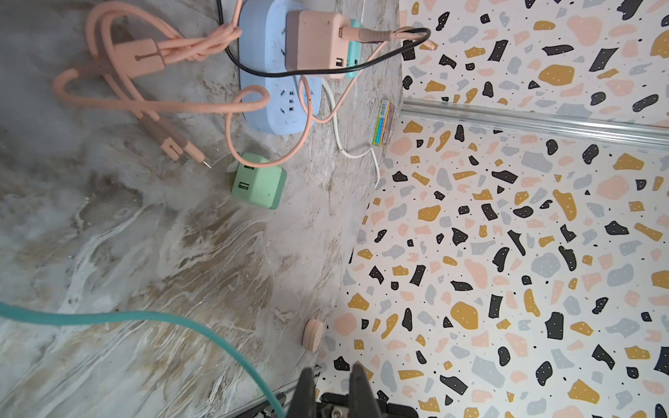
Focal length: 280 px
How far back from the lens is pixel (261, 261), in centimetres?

32.9

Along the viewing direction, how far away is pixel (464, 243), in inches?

28.6

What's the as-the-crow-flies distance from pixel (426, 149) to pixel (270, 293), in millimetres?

624

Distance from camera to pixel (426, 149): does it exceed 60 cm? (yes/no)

yes

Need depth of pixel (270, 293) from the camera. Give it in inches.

14.5

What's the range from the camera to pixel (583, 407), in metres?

0.588

